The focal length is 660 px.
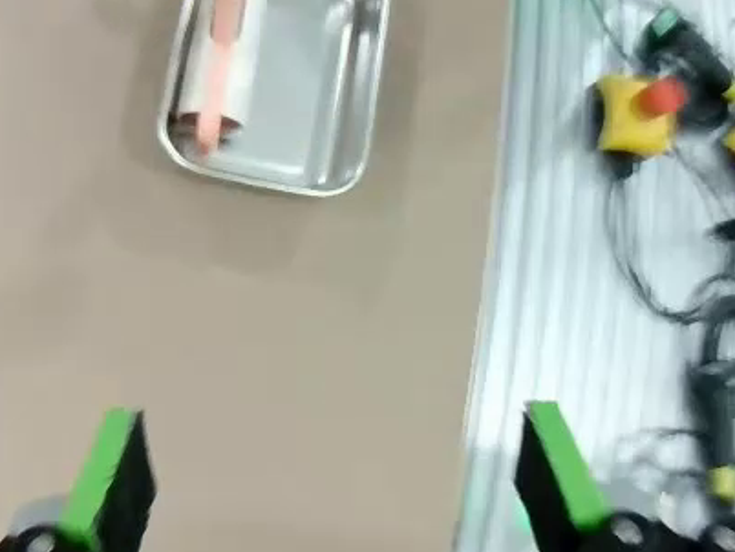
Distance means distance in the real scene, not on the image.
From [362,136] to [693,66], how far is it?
21.24 inches

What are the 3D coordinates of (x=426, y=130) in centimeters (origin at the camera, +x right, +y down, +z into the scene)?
(4.4, -10.6, 47.7)

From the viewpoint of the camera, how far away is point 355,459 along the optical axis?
0.44 m

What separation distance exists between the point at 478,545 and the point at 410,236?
34.9cm

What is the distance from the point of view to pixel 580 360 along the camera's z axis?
67.8 centimetres

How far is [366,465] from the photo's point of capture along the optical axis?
1.463 ft

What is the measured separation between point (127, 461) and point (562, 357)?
606 millimetres

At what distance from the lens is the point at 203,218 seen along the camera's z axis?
0.42 meters

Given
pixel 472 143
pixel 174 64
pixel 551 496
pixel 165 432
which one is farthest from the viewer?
pixel 472 143

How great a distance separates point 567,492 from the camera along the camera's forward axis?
4.26 inches

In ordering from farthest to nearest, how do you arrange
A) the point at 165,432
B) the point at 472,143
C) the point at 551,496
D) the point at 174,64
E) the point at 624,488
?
the point at 624,488, the point at 472,143, the point at 165,432, the point at 174,64, the point at 551,496

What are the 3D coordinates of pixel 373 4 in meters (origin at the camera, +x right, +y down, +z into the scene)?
(0.006, -0.185, 0.428)

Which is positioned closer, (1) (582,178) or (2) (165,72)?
(2) (165,72)

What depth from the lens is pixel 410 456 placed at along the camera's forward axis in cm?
45.7

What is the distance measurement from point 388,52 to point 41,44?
250 mm

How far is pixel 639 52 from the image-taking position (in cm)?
73.6

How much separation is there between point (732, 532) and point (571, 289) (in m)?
0.61

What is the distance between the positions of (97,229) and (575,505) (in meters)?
0.37

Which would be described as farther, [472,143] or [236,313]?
[472,143]

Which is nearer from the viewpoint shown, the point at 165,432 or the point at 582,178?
the point at 165,432

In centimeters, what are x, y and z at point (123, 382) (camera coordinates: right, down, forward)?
(-15.4, 7.0, 40.0)

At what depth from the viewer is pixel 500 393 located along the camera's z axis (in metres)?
0.65

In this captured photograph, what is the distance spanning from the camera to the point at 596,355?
68.5 centimetres
